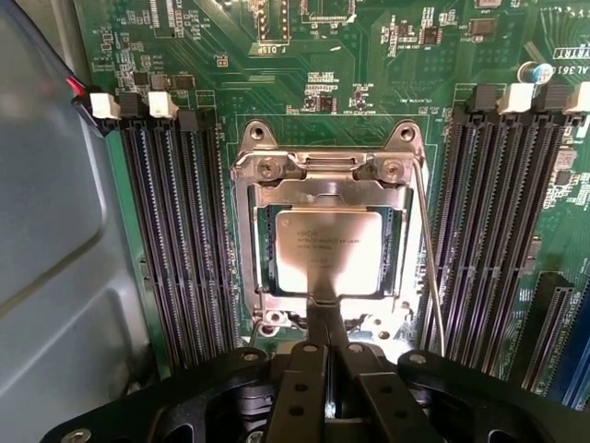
How far is point column 96, row 173 located from point column 561, row 43?
[A] 12 inches [B] 7 inches [C] 2 inches [D] 4 inches
B
How far is point column 295, row 242 located from point column 336, row 193? [inches] Round it.
1 inch.
How far is point column 365, row 220 located from point column 251, row 254?
[A] 2 inches [B] 4 inches
A
